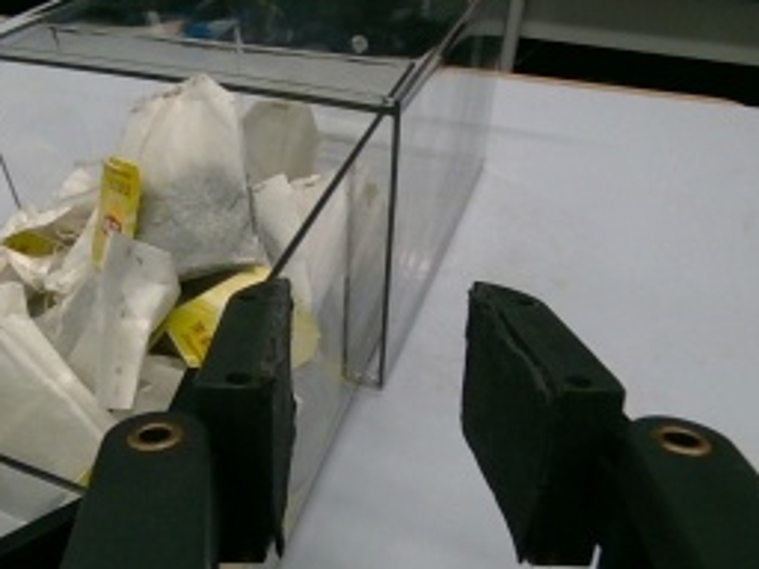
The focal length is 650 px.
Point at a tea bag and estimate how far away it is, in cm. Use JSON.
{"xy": [182, 131], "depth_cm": 17.8}
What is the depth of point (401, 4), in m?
0.32
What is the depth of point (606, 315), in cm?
27.0
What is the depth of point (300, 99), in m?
0.18
